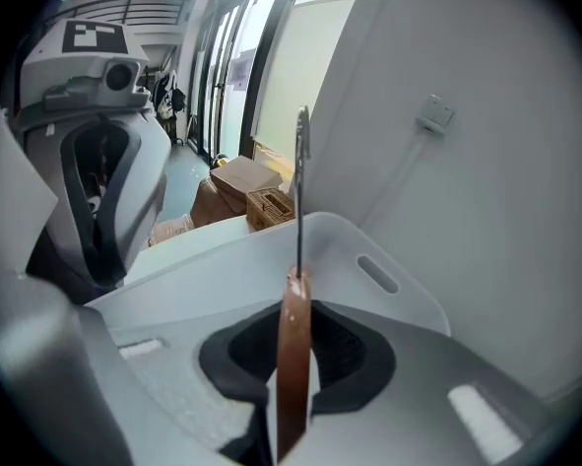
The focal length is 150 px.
What's the distance from my viewpoint to the spot at pixel (311,248) in m? Answer in a sentence.

By my estimate, the spot at pixel (311,248) is 0.243 m from the camera.

For the spot at pixel (182,175) and the spot at pixel (236,164), which is farther from the camera? Answer in a sentence.

Of the two, the spot at pixel (182,175) and the spot at pixel (236,164), the farther is the spot at pixel (182,175).

From where this photo was taken, how far away is the spot at pixel (166,257) in m? Answer in a sentence.

The distance from the camera to the spot at pixel (166,257) is 0.347 m.

Distance of the spot at pixel (342,188) from the lens in m? Answer in a sentence.

The distance between the lens and the spot at pixel (342,188) is 0.503 m.

Which one is farther, camera-wise: the spot at pixel (343,159) or the spot at pixel (213,166)? Answer in a sentence.

Of the pair the spot at pixel (343,159) and the spot at pixel (213,166), the one farther out is the spot at pixel (213,166).

I'd like to know the distance between the spot at pixel (236,164) and the spot at pixel (213,166). Answer in m. Answer in a sentence.

The real-world distance between the spot at pixel (236,164) and the spot at pixel (213,166) is approximately 0.563 m.

What's the spatial distance between the spot at pixel (343,159) and the spot at pixel (166,257) in m? Answer in a sentence.

The spot at pixel (343,159) and the spot at pixel (166,257) sit about 0.621 m from each other.

